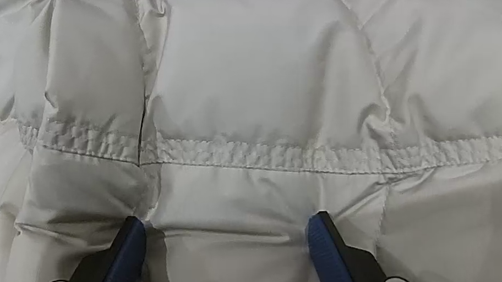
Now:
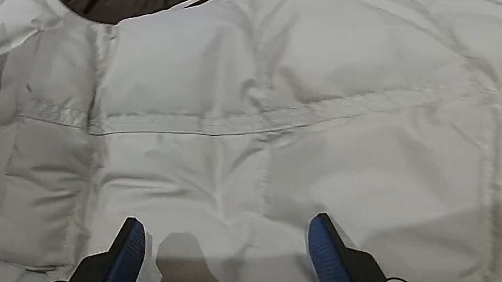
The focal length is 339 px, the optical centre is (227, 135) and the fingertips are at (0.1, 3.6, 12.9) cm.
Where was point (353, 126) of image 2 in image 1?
[488, 175]
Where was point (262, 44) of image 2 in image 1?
[376, 53]
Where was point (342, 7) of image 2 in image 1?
[469, 18]
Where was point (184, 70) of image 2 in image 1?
[278, 80]
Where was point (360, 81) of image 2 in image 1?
[499, 118]
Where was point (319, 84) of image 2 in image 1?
[457, 118]
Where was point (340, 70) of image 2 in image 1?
[482, 102]
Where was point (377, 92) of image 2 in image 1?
out of view
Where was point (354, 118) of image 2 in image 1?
[489, 165]
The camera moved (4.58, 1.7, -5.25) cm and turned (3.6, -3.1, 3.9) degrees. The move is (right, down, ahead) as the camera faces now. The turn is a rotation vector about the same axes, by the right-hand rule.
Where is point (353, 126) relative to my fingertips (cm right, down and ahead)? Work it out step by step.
Same point in image 1: (488, 175)
Lens distortion: too large to triangulate
Depth by eye ≈ 13.6 cm
Right of the camera ≈ 5.3 cm
Down from the camera ≈ -0.4 cm
From the fingertips = (right, down, depth) - fingertips = (5.3, -0.4, 13.6) - (0.1, 3.6, 12.9) = (5.2, -4.0, 0.7) cm
Between the fingers? no
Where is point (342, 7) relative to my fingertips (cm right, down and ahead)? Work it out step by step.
Same point in image 1: (469, 18)
Lens distortion: too large to triangulate
Depth by eye ≈ 16.2 cm
Right of the camera ≈ 6.0 cm
Down from the camera ≈ -6.7 cm
From the fingertips = (right, down, depth) - fingertips = (6.0, -6.7, 16.2) - (0.1, 3.6, 12.9) = (5.9, -10.3, 3.3) cm
Between the fingers? no
